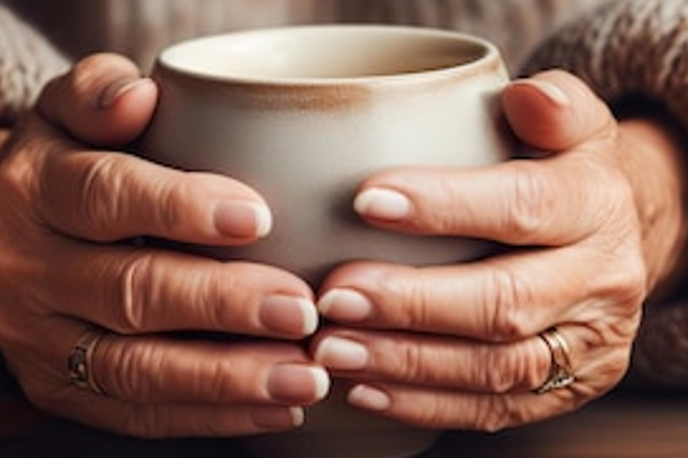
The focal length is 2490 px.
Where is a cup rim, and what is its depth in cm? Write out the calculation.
Location: (322, 31)
Edges: (155, 61), (497, 51)
Size in pixels = sqrt((497 - 155)**2 + (61 - 51)**2) = 342 px
Real size ~ 8.7 cm
Distance from the camera = focal length * real size / size in pixels = 2490 * 8.7 / 342 = 63.3 cm
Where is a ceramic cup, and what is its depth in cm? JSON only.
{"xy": [322, 163], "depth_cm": 59.8}
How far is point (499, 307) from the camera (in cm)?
60.6
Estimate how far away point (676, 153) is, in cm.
69.1
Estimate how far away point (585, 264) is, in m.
0.62
